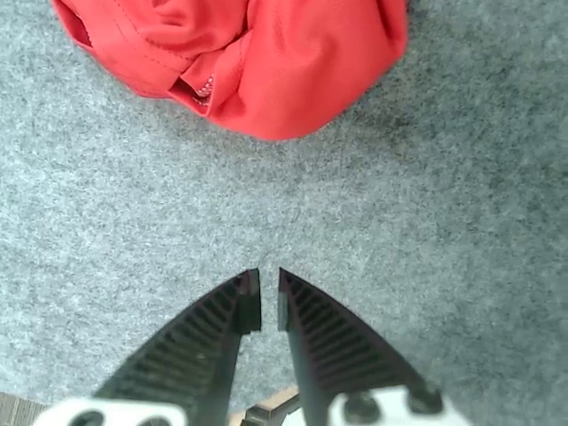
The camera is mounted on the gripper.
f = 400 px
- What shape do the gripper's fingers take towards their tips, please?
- They taper, with flat ends
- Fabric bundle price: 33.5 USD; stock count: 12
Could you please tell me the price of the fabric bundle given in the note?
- 33.5 USD
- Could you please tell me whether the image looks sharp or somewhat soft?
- The image looks somewhat soft, with the gripper at the bottom noticeably blurry.
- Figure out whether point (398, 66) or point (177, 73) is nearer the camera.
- point (177, 73)
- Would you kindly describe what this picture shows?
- A dark two-fingered gripper points towards a crumpled piece of red fabric lying on a mottled grey surface.
